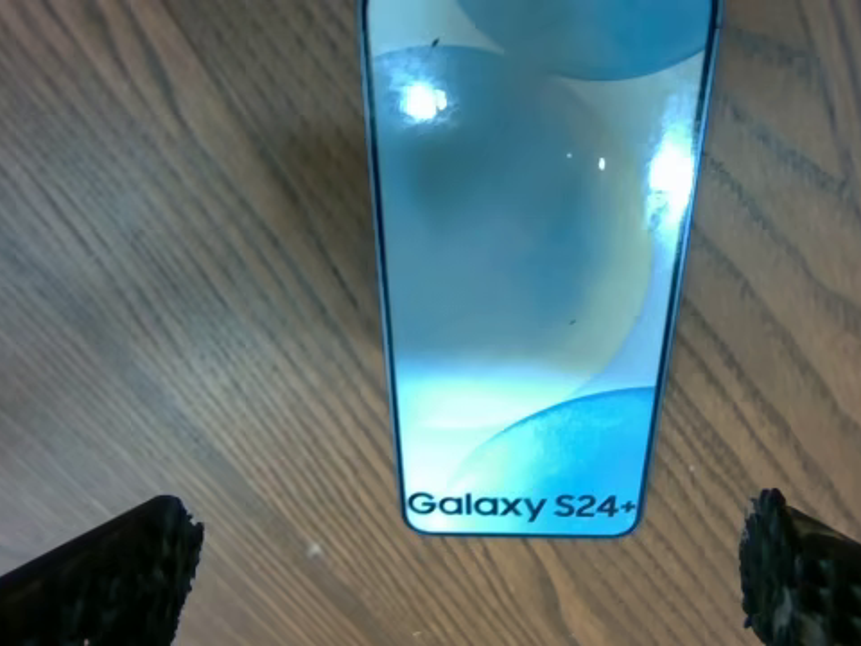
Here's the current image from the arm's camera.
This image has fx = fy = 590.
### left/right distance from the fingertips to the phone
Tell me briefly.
0.016 m to the right or so.

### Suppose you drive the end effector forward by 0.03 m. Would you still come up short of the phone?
Yes

